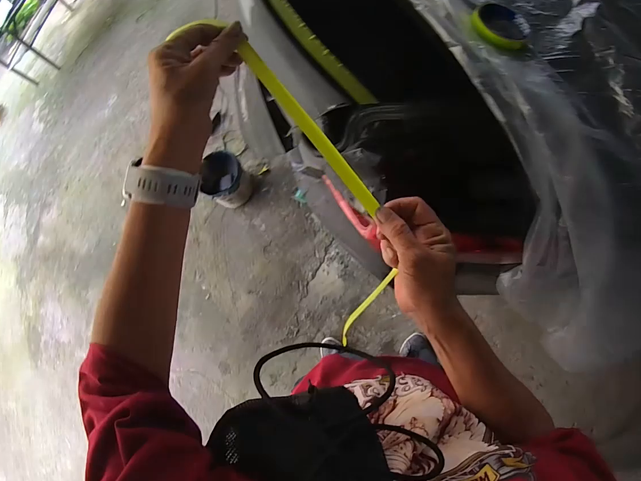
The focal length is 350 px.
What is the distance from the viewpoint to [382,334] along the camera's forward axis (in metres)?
1.404

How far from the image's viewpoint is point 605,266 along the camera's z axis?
556 millimetres

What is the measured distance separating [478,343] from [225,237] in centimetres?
139.6

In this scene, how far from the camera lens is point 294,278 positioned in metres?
1.511

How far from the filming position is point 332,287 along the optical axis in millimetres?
1479

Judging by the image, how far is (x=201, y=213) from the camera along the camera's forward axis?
64.81 inches

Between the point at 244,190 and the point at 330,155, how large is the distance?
4.103 feet

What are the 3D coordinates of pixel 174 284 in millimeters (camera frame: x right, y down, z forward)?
(-142, 39, 318)

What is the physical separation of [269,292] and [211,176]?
56.2cm

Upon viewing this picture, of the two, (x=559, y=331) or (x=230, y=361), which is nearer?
(x=559, y=331)

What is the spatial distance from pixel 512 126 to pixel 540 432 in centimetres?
37.0

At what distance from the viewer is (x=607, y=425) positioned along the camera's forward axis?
981 millimetres

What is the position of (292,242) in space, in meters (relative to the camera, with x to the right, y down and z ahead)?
(-0.121, 0.009, 1.538)

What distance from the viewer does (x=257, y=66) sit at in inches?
11.54

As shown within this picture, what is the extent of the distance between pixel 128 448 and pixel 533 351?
1.606m

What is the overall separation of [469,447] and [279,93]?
0.377 meters

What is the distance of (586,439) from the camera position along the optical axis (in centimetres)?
25.8

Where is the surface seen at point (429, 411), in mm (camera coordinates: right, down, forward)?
(110, 175, 319)

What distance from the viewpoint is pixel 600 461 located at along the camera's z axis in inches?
8.88
